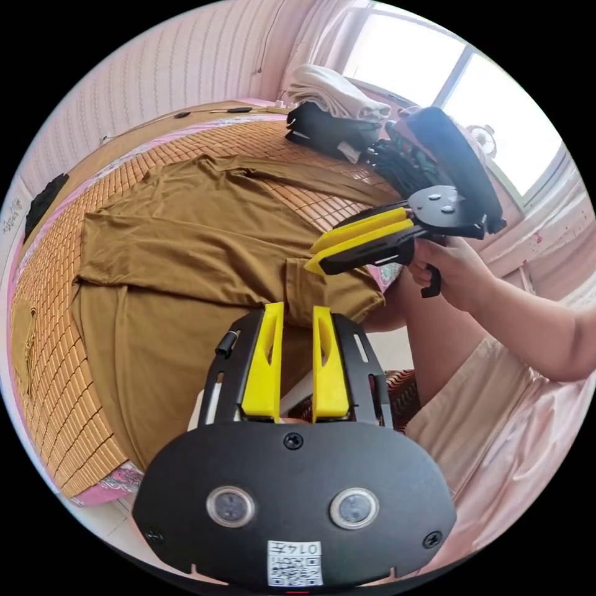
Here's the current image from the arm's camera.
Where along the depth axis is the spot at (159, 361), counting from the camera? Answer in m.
about 0.188 m
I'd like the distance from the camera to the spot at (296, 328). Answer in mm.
about 255 mm
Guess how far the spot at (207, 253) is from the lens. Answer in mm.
about 258 mm
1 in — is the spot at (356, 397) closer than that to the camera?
no
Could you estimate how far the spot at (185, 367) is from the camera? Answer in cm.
about 19.4 cm
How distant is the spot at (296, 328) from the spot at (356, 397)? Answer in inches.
about 7.6 in
